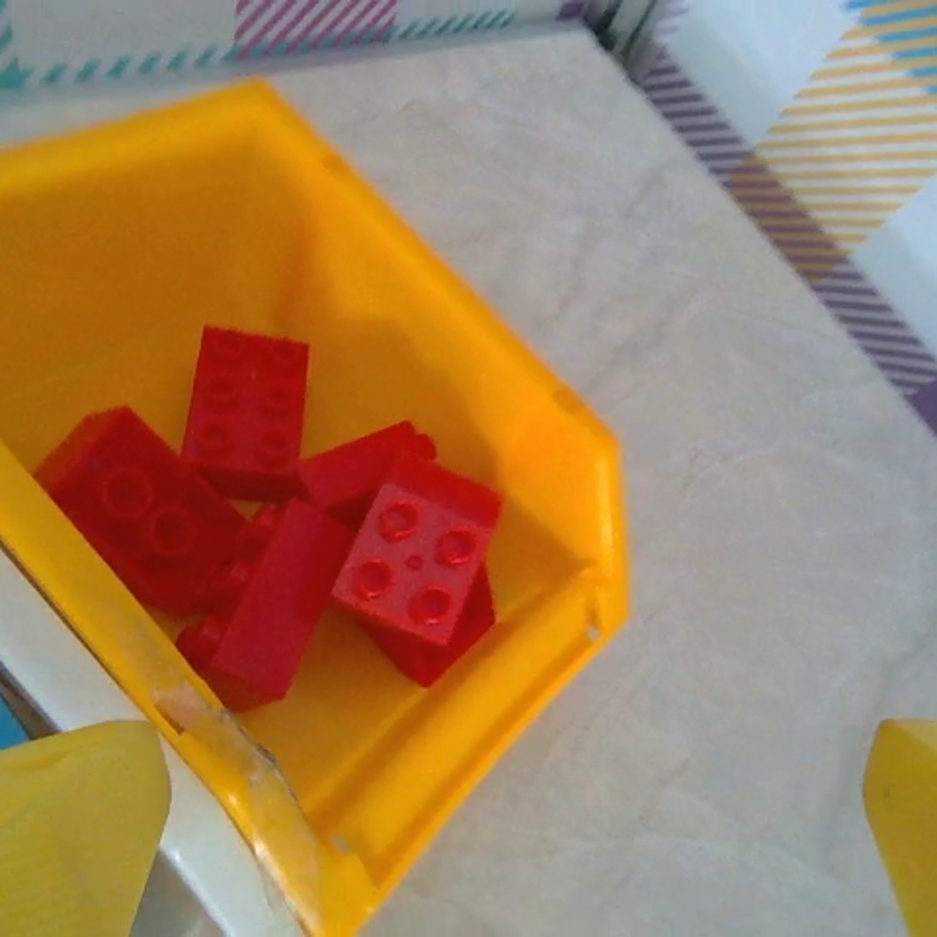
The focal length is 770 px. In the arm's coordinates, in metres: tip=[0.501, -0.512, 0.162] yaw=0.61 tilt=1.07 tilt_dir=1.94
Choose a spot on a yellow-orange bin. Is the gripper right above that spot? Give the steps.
Yellow-orange bin: at (133, 252)
Spot straight below the gripper: (357, 843)
Offset right in the picture: about -0.074 m
Offset up in the picture: about 0.131 m
Picture right, in the arm's axes = (cos(yaw), sin(yaw)) = (cos(0.61), sin(0.61)) = (0.820, 0.573)
Picture up, in the arm's axes = (-sin(yaw), cos(yaw)) = (-0.573, 0.820)
Move = offset right * picture right + offset up * picture up = -0.074 * (0.820, 0.573) + 0.131 * (-0.573, 0.820) = (-0.136, 0.065) m
Goal = tip + move = (0.501, -0.512) + (-0.136, 0.065) = (0.365, -0.447) m
Distance to move = sqrt((-0.136)^2 + 0.065^2) = 0.151 m
Lined up (within 0.02 m)? 0.151 >= 0.02, so no
